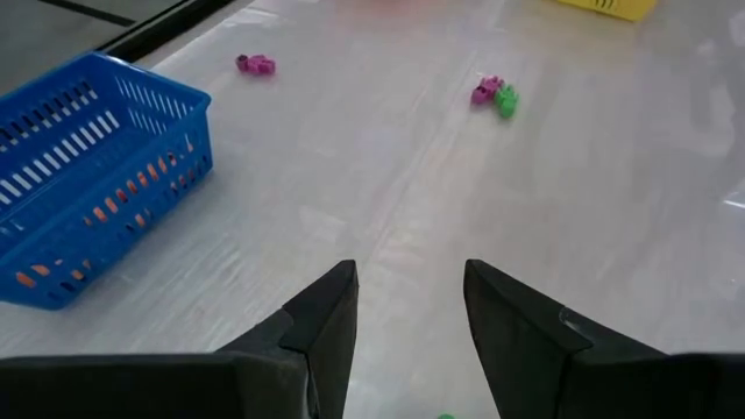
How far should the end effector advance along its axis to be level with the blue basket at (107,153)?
Approximately 15.7 cm.

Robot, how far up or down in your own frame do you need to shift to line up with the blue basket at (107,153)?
That's 0.7 cm up, gripper frame.

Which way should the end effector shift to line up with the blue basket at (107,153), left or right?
Hmm, left.

